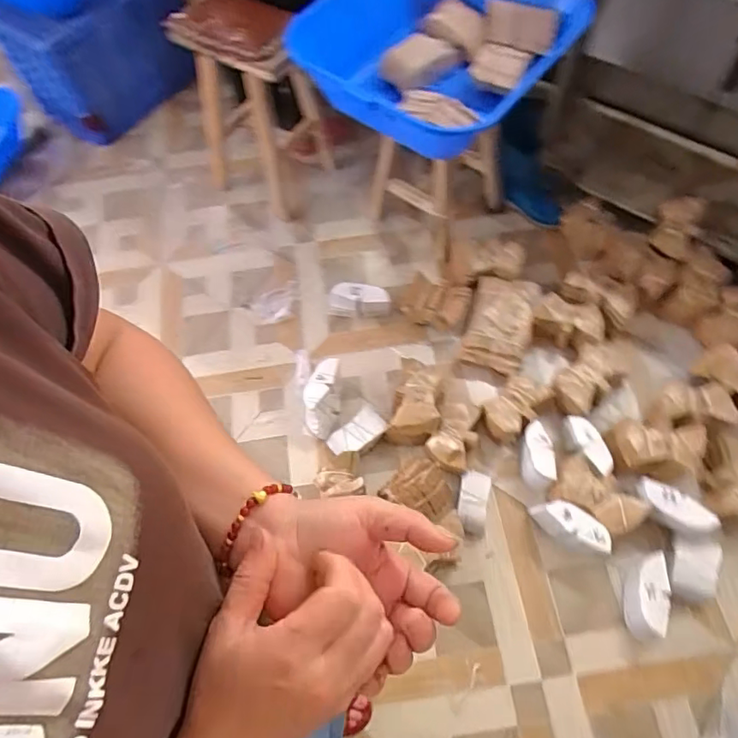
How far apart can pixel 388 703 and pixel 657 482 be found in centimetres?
76.9

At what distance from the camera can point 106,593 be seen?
8.96 inches

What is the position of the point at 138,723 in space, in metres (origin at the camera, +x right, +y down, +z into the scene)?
(-0.104, 0.160, 0.242)

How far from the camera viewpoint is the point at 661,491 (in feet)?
3.97

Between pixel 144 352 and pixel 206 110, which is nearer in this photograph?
pixel 144 352

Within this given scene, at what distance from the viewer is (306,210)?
5.826ft

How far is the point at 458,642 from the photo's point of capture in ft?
3.91

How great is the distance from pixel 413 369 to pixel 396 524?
111.0 cm

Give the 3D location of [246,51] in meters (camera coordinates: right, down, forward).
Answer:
(-0.297, -0.767, 1.297)

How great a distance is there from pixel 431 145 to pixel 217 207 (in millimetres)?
938

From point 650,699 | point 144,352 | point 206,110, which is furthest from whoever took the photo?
point 206,110

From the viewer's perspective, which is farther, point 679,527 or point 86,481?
point 679,527

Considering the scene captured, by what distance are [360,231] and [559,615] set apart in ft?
4.01

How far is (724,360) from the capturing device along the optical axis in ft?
4.48

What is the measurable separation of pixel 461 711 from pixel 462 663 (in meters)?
0.09

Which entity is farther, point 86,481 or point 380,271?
point 380,271

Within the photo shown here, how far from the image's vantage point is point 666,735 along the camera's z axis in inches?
42.52

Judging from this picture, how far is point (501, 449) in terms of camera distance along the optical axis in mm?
1359

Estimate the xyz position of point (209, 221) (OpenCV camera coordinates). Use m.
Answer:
(-0.549, -0.507, 1.844)

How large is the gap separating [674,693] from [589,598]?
0.747 ft

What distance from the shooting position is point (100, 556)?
226 mm

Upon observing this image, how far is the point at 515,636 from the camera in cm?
120.1

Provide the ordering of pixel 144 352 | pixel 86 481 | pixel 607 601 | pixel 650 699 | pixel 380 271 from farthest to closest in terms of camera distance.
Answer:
pixel 380 271, pixel 607 601, pixel 650 699, pixel 144 352, pixel 86 481
